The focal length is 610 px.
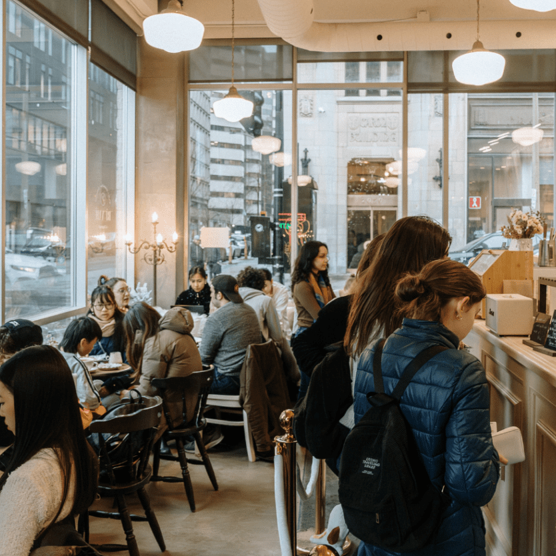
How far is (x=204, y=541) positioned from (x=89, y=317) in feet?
5.44

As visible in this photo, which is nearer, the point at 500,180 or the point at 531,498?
the point at 531,498

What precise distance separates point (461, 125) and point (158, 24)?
461 centimetres

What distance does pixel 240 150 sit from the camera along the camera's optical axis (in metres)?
7.58

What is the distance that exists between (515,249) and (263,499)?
6.88 ft

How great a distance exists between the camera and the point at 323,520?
9.36 ft

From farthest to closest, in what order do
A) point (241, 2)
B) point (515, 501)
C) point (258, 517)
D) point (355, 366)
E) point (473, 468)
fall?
1. point (241, 2)
2. point (258, 517)
3. point (515, 501)
4. point (355, 366)
5. point (473, 468)

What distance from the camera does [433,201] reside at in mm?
7410

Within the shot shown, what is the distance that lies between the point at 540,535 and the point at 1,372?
175cm

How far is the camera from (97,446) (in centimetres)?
301

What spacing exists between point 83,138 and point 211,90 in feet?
7.21

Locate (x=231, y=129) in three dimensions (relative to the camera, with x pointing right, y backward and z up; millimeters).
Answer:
(-576, -7575, 1839)

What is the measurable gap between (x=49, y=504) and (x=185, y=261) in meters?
6.03

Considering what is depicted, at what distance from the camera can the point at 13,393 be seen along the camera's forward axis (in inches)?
62.4

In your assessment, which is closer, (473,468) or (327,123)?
(473,468)

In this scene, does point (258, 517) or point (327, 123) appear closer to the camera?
point (258, 517)

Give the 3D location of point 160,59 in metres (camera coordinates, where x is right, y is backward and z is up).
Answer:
(-1.41, -7.30, 2.63)

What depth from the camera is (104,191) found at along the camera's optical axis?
6.42 meters

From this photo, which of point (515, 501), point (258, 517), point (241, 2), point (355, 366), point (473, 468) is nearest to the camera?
point (473, 468)

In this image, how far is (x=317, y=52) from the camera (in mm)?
7316

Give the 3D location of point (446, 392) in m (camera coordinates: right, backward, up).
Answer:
(0.41, -1.50, -0.28)

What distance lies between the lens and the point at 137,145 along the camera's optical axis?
7.31m

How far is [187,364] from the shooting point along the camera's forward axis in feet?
13.2
